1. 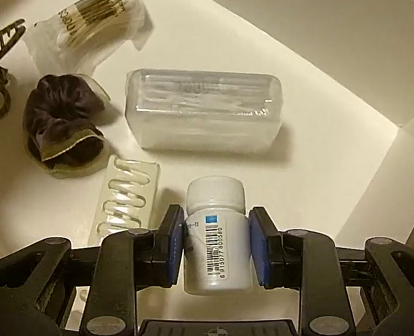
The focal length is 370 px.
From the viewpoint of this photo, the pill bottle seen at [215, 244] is 12.7 cm away.
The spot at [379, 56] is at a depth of 21.7 cm.
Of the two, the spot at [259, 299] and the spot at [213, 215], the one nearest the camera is the spot at [213, 215].
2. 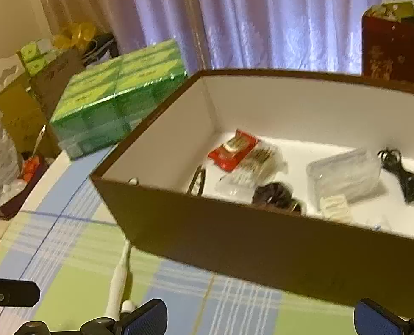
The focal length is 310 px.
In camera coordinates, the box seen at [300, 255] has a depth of 23.2 cm.
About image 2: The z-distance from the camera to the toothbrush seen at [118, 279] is 32.5 cm.
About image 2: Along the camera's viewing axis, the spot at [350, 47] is 131.8 cm out.
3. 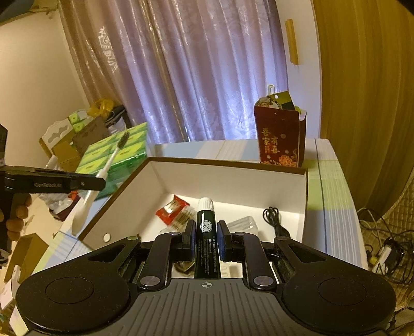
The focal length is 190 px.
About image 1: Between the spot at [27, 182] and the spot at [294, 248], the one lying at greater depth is the spot at [27, 182].
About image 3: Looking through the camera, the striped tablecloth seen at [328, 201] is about 35.4 cm away.
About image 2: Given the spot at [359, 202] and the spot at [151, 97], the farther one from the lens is the spot at [151, 97].
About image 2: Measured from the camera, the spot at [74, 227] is 43.8 cm away.
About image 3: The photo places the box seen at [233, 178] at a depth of 36.5 cm.
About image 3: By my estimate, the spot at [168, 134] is 160.6 cm from the camera.
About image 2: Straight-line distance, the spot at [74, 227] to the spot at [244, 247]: 29.3 cm.
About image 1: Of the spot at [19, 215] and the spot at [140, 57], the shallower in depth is the spot at [19, 215].
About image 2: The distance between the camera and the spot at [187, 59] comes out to 157.7 cm.
